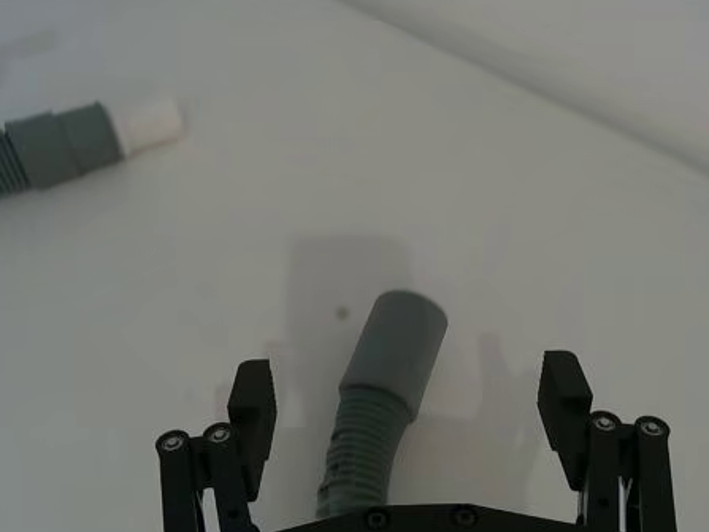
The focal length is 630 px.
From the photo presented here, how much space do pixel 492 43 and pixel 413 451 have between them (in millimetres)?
225

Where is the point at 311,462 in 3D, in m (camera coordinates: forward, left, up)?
(0.208, 0.014, -0.066)

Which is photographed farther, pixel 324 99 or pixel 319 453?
pixel 324 99

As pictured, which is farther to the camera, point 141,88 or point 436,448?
point 141,88

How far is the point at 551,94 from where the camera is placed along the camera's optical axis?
326 millimetres

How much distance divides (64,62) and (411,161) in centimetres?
17.3

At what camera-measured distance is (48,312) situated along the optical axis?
0.760 ft

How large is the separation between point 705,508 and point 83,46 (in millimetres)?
335

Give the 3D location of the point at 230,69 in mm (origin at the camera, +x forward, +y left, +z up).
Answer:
(314, 60, 96)

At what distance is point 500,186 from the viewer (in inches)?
10.95

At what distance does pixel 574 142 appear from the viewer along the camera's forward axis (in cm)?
30.1

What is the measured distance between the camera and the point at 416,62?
329 millimetres

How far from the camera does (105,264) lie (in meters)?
0.244

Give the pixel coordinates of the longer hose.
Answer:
(357, 451)

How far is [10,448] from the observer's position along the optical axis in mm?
204

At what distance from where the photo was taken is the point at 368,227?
261 mm

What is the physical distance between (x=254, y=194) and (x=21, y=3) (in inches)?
7.03
